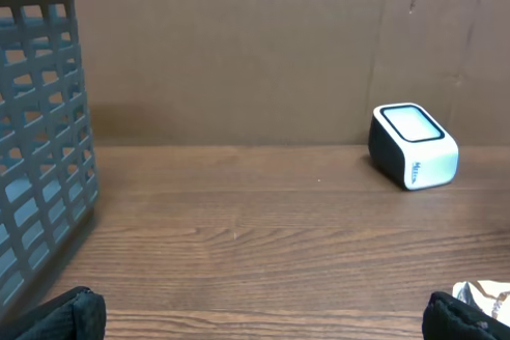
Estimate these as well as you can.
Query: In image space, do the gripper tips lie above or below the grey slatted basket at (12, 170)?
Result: Below.
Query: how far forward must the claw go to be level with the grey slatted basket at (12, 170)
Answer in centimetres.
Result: 15.7 centimetres.
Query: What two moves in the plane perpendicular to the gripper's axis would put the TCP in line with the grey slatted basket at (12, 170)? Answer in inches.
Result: Left: 7.3 inches and down: 1.0 inches.
